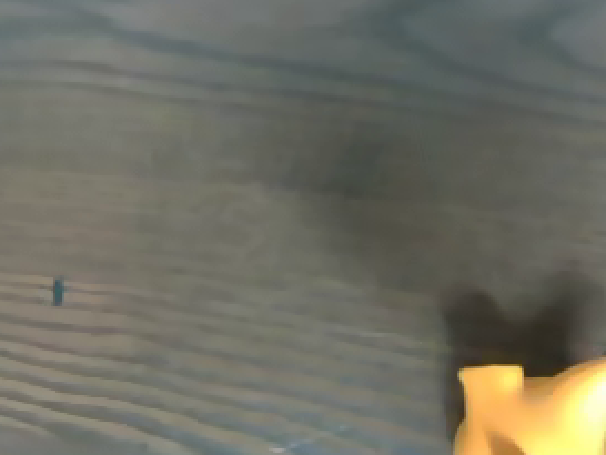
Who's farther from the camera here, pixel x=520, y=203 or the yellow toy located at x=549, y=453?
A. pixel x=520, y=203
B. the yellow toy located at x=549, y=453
A. pixel x=520, y=203

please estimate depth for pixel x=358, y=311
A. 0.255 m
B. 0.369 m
B. 0.369 m

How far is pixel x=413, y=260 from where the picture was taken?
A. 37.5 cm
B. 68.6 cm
A. 37.5 cm

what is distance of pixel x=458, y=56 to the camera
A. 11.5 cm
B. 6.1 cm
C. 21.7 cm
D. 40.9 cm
D. 40.9 cm

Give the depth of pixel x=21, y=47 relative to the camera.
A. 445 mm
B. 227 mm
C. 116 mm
A. 445 mm

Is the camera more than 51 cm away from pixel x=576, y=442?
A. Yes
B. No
B. No

